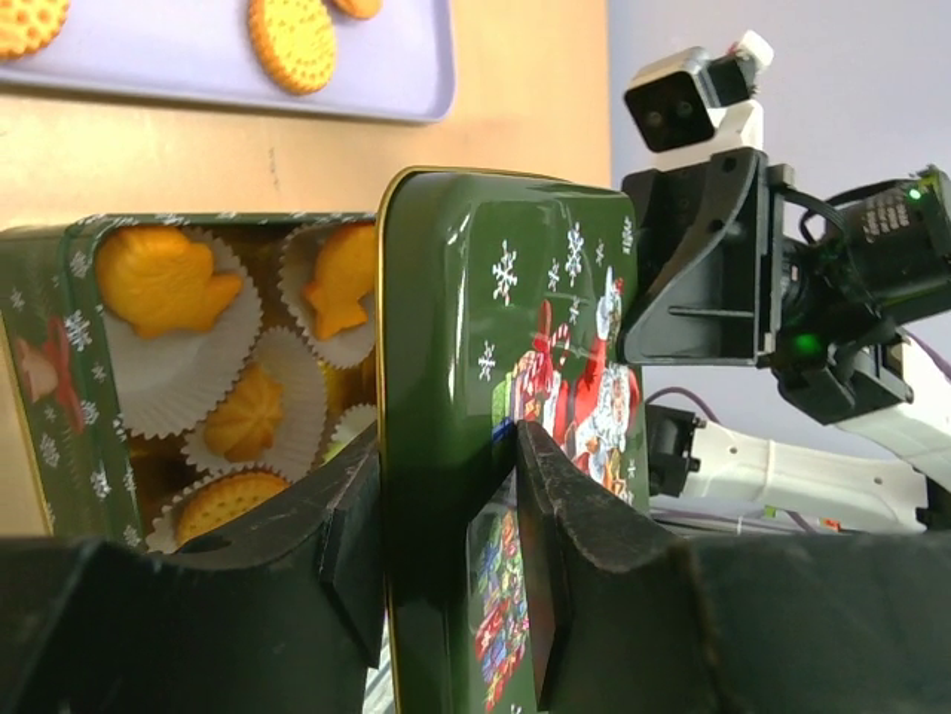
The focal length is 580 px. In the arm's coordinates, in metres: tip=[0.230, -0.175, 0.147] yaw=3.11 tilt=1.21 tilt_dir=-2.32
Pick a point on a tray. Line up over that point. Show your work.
Tray: at (180, 51)
Where the gripper would land: (456, 428)
Error right in the image ≈ 0.026 m, after correcting for the viewing angle (in raw pixels, the point is left of the landing spot)
Error up in the image ≈ 0.132 m
Image right, in the arm's axes = (cos(yaw), sin(yaw)) = (cos(3.11), sin(3.11)) = (-1.000, 0.032)
Image up, in the arm's axes = (-sin(yaw), cos(yaw)) = (-0.032, -1.000)
Move = error right * image right + error up * image up = 0.026 * (-1.000, 0.032) + 0.132 * (-0.032, -1.000) = (-0.030, -0.131) m
Target = tip + move = (0.230, -0.175) + (-0.030, -0.131) = (0.200, -0.306) m
Length of the move = sqrt((-0.030)^2 + (-0.131)^2) = 0.134 m
Lined up already (within 0.02 m)? 0.134 >= 0.02, so no
